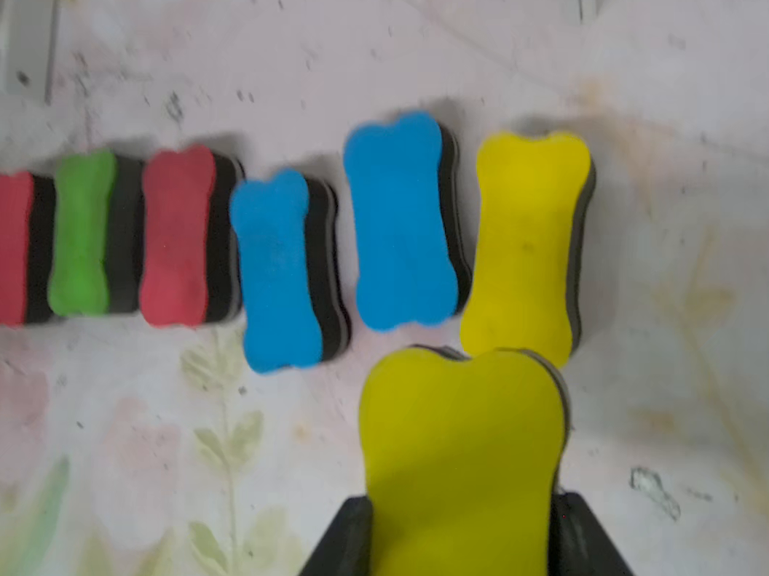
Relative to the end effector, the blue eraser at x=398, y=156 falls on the left.
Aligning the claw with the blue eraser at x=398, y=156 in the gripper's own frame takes 2.2 cm left and 3.6 cm up.
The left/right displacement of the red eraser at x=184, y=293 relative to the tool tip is 11.3 cm left.
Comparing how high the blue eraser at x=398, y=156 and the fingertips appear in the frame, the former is higher.
